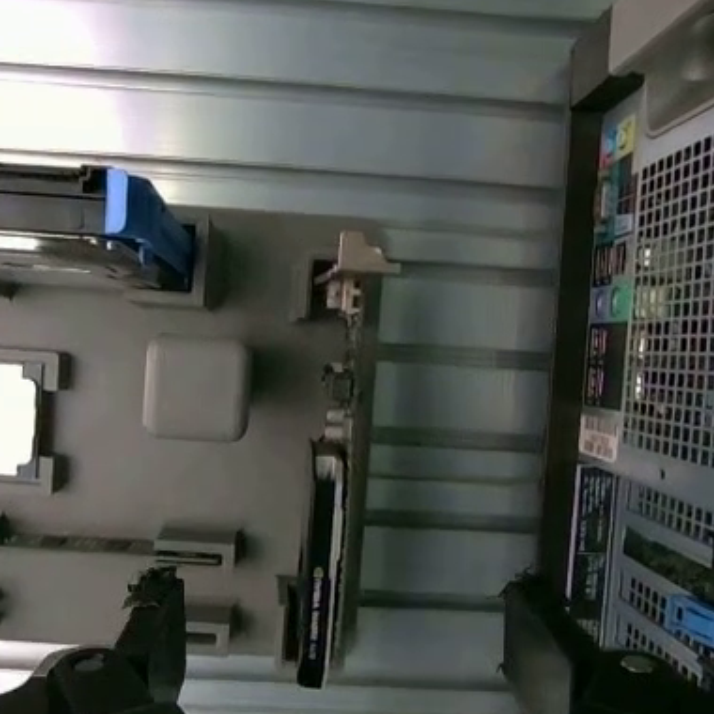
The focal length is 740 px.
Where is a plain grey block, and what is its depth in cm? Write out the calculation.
Position in the image: (198, 376)
Edges: (144, 385), (249, 392)
Apparent size = √((249 - 144)² + (392 - 385)²) = 105 px
Physical size ≈ 2.9 cm
Distance = focal length × physical size / apparent size = 740 × 2.9 / 105 = 20.4 cm
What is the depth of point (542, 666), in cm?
12.3
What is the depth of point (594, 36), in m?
0.313
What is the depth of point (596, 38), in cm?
31.0
